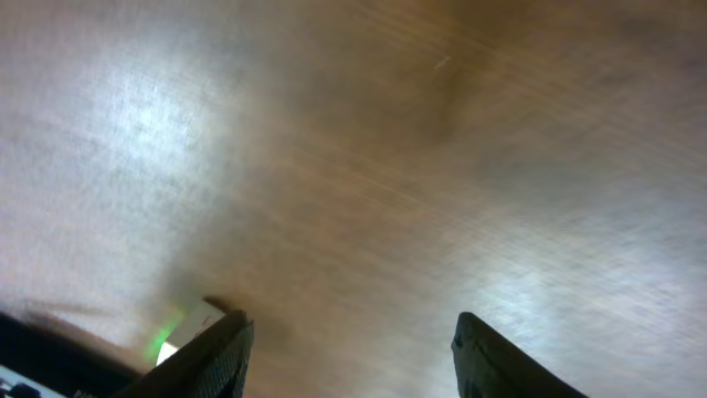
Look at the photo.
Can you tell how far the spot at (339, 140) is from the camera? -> 126 mm
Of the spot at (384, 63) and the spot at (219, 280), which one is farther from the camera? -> the spot at (219, 280)
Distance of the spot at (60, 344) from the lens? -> 287 mm
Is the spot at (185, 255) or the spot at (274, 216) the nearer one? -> the spot at (274, 216)
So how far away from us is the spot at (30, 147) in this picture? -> 173 mm
